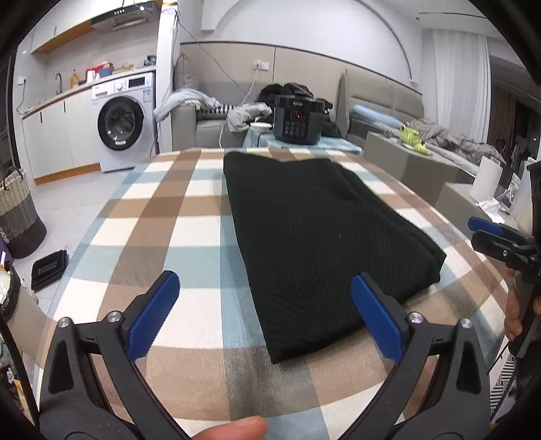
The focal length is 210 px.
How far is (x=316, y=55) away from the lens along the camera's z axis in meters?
2.045

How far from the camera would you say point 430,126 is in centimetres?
179.6

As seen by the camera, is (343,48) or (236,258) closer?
(236,258)

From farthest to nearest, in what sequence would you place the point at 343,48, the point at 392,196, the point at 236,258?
1. the point at 343,48
2. the point at 392,196
3. the point at 236,258

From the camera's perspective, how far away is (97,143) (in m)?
1.651

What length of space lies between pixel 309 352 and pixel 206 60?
2568 millimetres

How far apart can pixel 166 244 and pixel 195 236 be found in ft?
0.142

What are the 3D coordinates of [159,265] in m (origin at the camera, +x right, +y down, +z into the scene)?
(-0.131, 0.062, 0.230)

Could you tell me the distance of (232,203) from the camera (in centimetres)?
32.6

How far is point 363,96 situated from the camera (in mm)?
2422

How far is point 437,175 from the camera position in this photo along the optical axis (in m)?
0.777

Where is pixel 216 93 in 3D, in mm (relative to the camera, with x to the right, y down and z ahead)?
(-543, -1365, 2026)

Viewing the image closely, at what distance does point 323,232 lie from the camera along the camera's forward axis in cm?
27.2

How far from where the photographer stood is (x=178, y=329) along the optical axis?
0.540ft

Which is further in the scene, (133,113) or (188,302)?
(133,113)

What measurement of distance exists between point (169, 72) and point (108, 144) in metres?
0.926

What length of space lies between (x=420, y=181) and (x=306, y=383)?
3.285ft

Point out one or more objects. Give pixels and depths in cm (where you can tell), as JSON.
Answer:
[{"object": "black pressure cooker", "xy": [297, 118], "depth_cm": 105.4}, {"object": "checked tablecloth", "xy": [162, 237], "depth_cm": 27.3}, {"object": "black knitted garment", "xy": [321, 230], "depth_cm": 27.5}, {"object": "woven basket", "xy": [17, 217]}, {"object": "washing machine", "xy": [123, 125], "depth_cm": 161.8}, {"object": "paper roll", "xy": [487, 183]}]
